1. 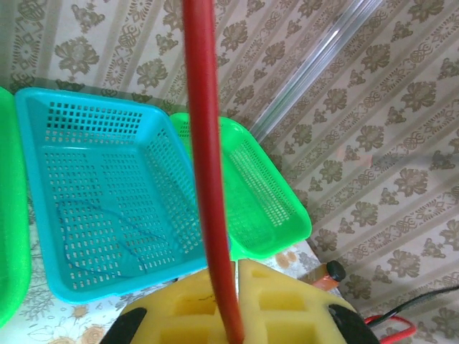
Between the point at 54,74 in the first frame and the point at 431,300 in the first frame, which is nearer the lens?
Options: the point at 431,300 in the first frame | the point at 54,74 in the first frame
the point at 54,74 in the first frame
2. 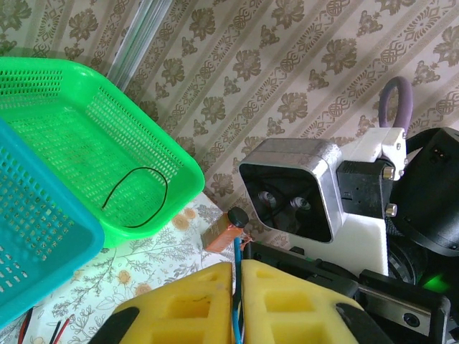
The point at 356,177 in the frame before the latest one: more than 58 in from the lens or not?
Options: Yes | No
No
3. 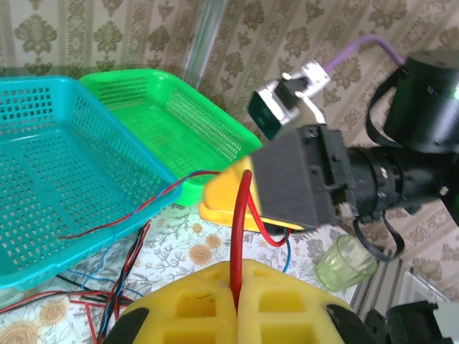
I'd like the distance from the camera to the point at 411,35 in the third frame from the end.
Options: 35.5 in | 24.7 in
24.7 in
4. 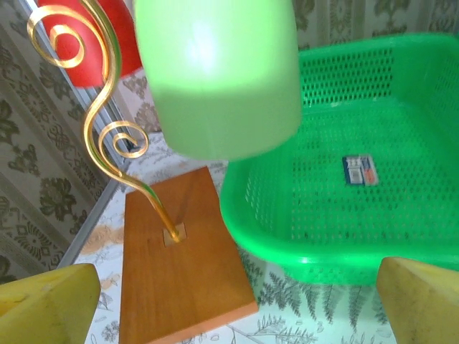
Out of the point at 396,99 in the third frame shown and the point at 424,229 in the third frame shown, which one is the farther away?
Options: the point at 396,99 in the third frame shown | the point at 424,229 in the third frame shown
the point at 424,229 in the third frame shown
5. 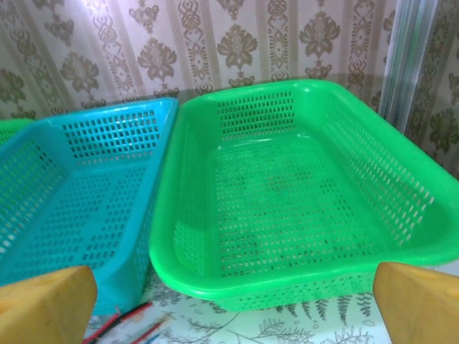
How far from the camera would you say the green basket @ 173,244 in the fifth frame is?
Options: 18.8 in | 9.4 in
9.4 in
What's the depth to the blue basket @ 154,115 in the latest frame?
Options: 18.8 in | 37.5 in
18.8 in
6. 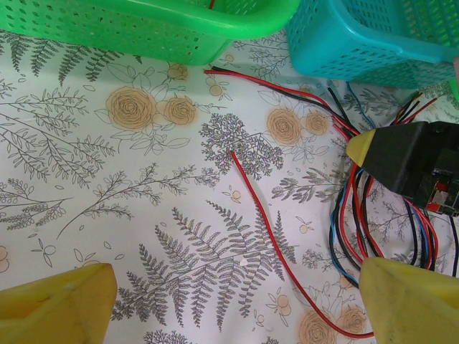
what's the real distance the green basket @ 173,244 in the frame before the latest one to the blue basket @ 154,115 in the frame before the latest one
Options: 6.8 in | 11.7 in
11.7 in
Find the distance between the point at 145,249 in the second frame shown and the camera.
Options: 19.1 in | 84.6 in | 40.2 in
19.1 in
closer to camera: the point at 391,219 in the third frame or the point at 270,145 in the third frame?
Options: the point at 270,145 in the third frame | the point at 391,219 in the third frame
the point at 270,145 in the third frame
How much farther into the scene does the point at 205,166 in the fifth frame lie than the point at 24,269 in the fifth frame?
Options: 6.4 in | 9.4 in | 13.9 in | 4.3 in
4.3 in
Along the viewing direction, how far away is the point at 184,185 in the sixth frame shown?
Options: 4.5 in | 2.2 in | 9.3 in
9.3 in
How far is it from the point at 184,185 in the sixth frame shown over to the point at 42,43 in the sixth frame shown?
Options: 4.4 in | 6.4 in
6.4 in
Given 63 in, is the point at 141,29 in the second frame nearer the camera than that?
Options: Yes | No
Yes
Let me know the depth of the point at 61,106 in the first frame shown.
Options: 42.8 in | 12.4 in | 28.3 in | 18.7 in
18.7 in
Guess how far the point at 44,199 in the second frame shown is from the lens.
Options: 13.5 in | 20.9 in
13.5 in
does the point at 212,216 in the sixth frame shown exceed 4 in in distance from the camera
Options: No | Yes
Yes
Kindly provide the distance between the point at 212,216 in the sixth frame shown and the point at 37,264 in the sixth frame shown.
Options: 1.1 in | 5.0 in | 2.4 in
5.0 in
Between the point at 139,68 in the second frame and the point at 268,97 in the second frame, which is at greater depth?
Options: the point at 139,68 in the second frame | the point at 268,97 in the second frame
the point at 139,68 in the second frame
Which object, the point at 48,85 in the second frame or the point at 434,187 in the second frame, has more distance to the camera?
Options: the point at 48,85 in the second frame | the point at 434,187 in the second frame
the point at 48,85 in the second frame
